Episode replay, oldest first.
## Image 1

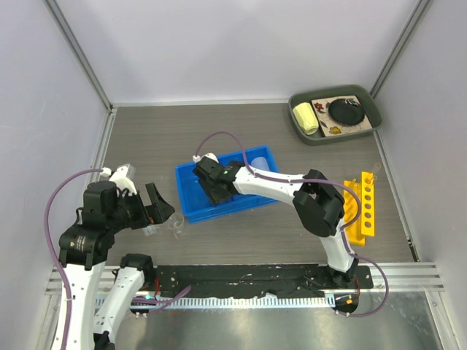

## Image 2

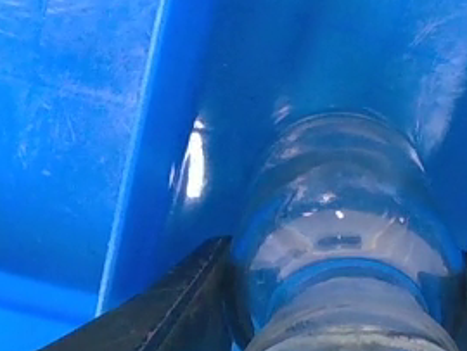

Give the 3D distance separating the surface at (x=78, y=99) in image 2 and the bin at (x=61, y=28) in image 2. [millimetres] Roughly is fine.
17 mm.
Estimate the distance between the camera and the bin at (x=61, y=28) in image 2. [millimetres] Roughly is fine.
170 mm.
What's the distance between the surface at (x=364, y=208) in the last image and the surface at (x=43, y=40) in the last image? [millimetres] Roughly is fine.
93 mm.
